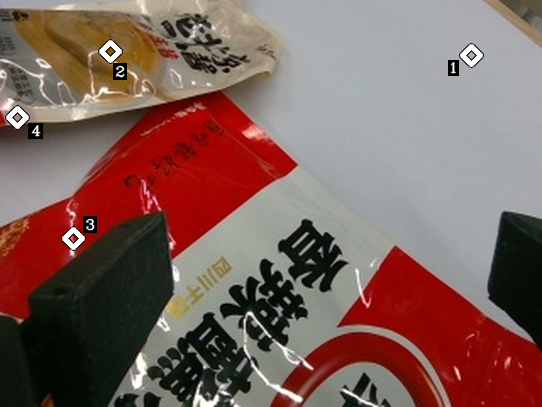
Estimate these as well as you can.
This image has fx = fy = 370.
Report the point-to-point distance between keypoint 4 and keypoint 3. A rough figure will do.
54mm
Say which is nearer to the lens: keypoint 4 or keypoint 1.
Keypoint 4
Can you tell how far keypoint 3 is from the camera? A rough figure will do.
113mm
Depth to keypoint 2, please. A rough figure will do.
157mm
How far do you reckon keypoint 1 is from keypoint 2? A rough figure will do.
260mm
